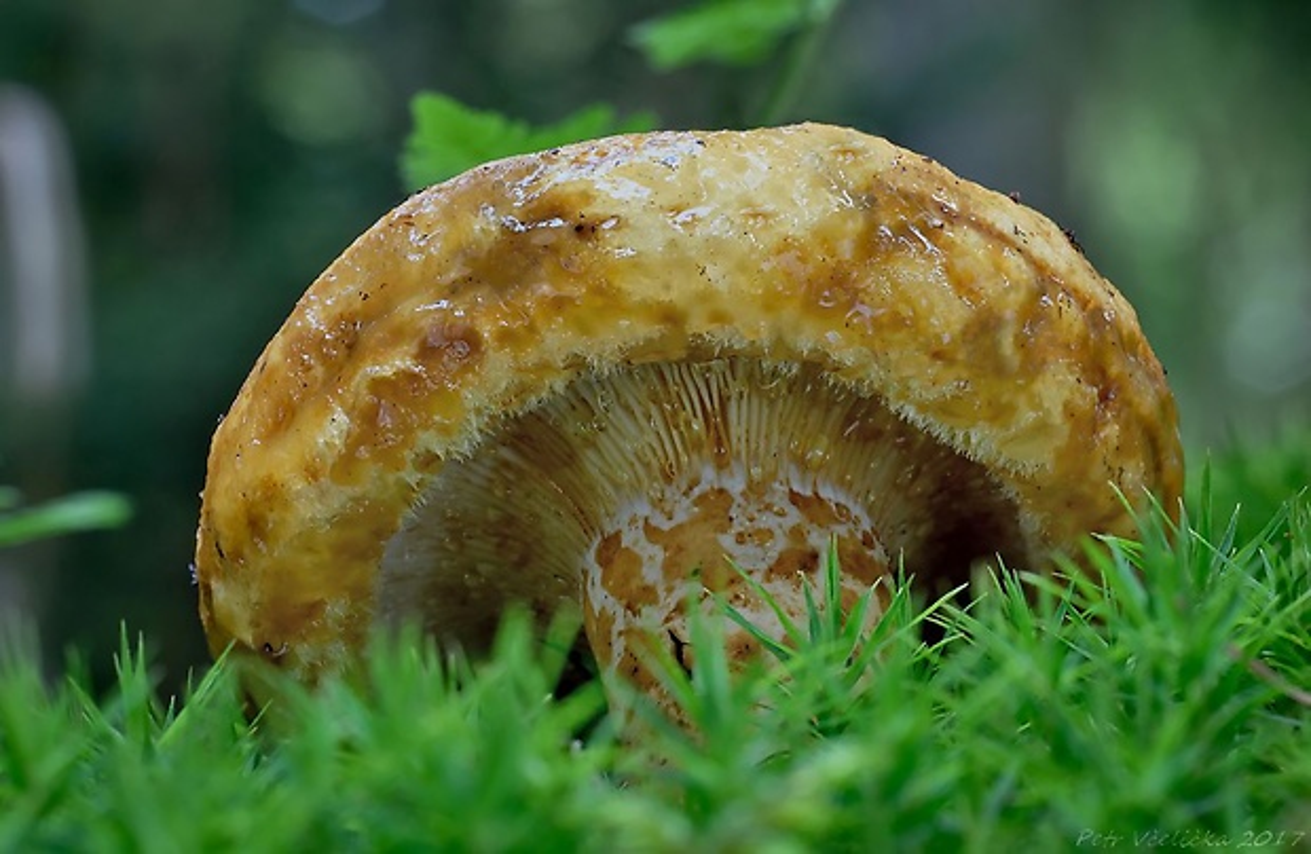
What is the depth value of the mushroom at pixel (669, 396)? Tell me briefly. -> The distance from the camera to the mushroom at pixel (669, 396) is 7.8 in.
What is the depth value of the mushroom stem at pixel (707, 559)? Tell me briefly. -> The distance from the camera to the mushroom stem at pixel (707, 559) is 7.7 in.
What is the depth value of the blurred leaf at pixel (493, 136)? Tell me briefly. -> The distance from the camera to the blurred leaf at pixel (493, 136) is 9.8 in.
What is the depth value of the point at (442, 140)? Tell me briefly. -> The distance from the camera to the point at (442, 140) is 9.9 in.
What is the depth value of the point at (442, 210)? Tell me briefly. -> The distance from the camera to the point at (442, 210) is 7.7 in.
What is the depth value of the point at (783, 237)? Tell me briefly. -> The distance from the camera to the point at (783, 237) is 7.3 in.
